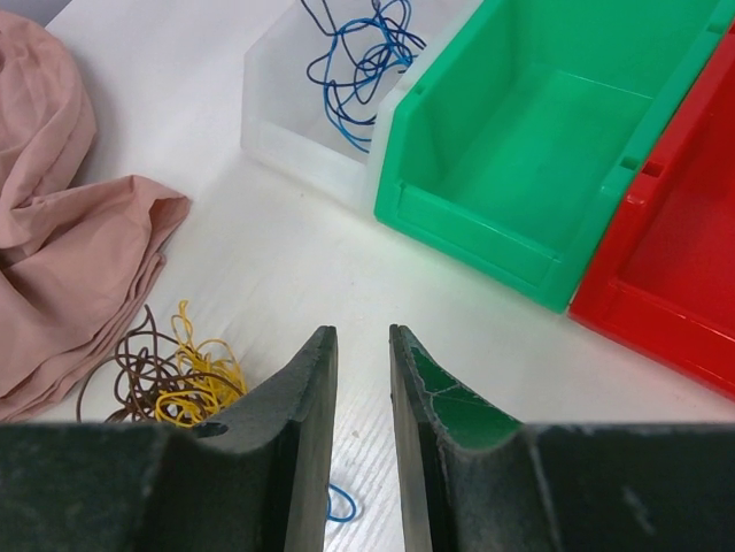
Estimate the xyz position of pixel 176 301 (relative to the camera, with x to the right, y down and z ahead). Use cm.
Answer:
(-13.2, 1.8, 34.1)

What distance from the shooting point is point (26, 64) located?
47.9cm

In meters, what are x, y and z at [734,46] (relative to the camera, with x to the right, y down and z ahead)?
(0.168, -0.105, 0.226)

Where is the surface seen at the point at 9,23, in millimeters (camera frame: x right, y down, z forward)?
(-355, -250, 488)

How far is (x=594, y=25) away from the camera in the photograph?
29.7 cm

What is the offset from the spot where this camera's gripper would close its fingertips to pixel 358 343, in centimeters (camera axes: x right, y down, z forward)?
(-0.3, 2.2, 14.5)

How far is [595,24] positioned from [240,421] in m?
0.320

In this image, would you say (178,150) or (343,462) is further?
(178,150)

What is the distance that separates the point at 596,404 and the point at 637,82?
0.204 metres

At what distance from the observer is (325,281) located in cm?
31.9

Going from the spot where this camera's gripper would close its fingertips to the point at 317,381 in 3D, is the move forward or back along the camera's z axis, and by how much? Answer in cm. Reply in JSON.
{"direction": "back", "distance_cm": 5.1}

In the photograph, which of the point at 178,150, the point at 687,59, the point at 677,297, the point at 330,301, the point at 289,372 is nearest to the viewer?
the point at 289,372

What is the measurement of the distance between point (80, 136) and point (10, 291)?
0.140 m

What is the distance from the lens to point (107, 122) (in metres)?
0.451

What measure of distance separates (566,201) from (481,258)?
0.258 feet

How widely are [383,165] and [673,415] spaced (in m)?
0.194

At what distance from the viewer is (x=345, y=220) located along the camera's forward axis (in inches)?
13.23

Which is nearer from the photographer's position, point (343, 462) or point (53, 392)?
point (343, 462)

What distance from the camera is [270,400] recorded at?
8.9 cm

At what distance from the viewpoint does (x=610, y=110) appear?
1.046 ft

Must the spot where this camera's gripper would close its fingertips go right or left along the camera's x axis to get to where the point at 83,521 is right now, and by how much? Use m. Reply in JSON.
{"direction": "left", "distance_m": 0.016}

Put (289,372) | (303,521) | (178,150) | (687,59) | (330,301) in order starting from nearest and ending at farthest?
(303,521) → (289,372) → (687,59) → (330,301) → (178,150)

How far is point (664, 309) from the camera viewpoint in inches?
8.50

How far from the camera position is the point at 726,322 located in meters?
0.248

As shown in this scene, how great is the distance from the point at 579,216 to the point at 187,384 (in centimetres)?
23.9

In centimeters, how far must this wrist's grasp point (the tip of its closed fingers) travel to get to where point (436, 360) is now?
13.8

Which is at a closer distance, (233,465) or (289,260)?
(233,465)
